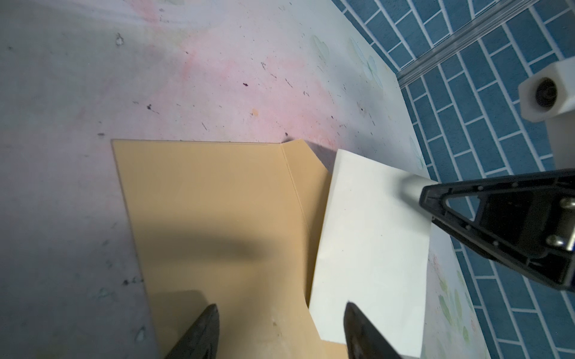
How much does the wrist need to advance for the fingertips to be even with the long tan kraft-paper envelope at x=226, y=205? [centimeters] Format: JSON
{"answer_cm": 4}
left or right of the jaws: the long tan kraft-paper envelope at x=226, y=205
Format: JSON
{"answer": "left"}
